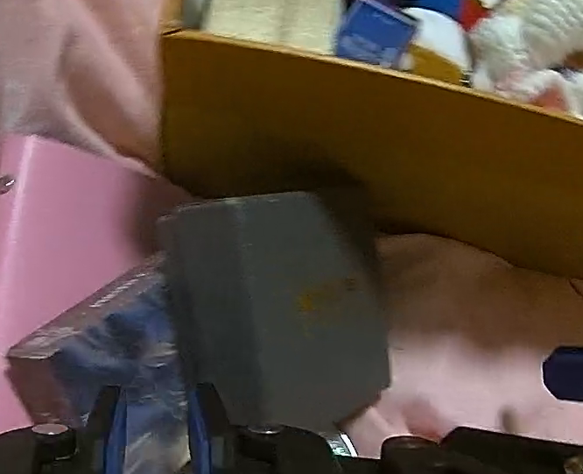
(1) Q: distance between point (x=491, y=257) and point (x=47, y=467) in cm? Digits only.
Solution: 21.7
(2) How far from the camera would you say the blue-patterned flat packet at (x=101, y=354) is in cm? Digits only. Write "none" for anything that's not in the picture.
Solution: 17.3
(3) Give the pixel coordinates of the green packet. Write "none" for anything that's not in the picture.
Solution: none
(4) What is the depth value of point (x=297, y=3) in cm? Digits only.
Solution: 20.6
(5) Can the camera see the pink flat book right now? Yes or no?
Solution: yes
